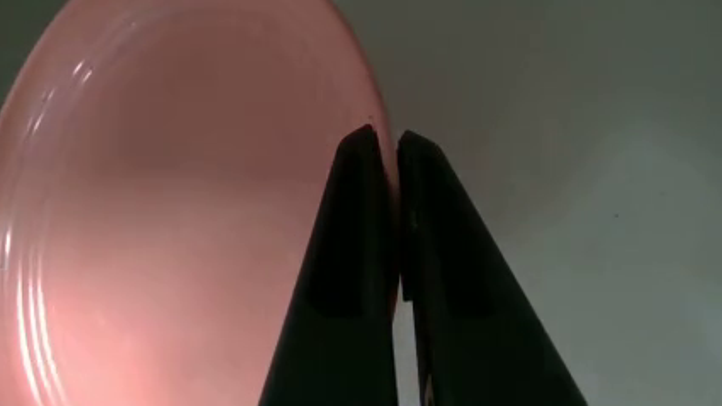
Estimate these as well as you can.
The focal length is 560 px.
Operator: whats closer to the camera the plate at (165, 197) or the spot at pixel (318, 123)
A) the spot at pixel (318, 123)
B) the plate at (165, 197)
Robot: A
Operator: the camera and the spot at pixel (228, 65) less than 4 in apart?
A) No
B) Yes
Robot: A
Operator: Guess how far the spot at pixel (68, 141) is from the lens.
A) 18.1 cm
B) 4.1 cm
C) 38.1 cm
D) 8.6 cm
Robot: A
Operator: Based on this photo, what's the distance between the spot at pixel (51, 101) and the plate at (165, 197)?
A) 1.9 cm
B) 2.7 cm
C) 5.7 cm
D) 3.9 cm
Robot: C
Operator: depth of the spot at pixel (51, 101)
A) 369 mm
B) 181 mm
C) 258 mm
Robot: B
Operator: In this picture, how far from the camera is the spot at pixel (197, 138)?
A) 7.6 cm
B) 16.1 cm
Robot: B
